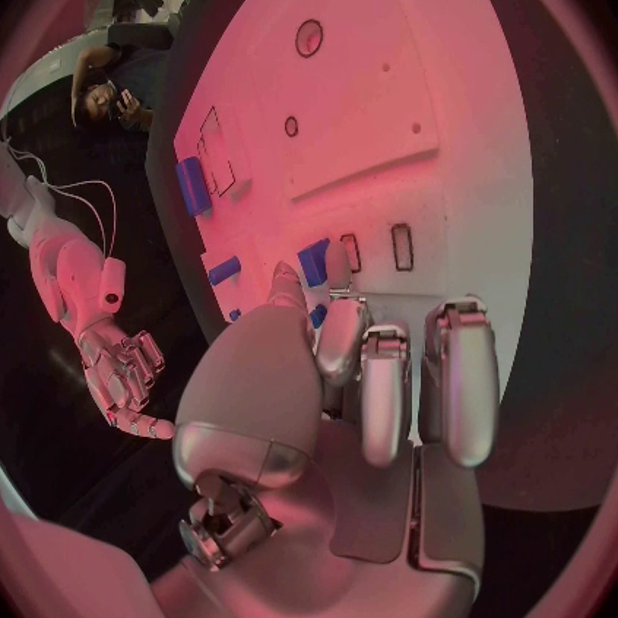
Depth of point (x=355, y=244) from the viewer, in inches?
5.2 inches

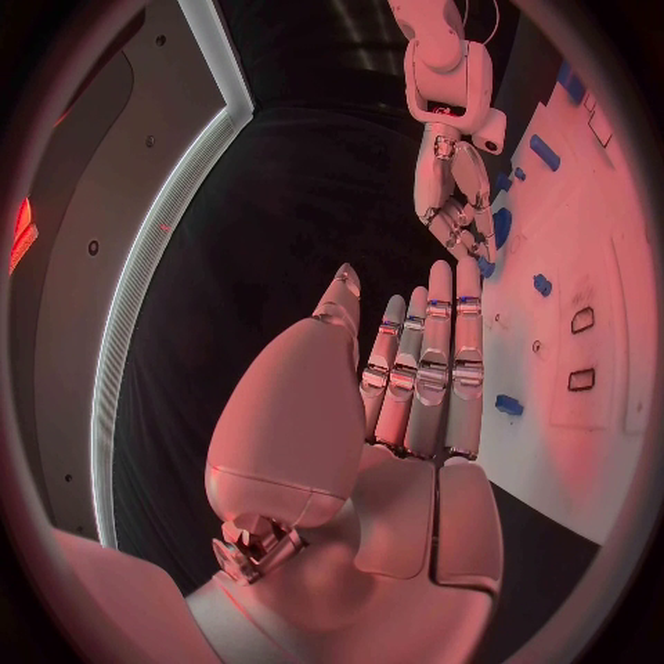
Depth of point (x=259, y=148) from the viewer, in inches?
33.7 inches

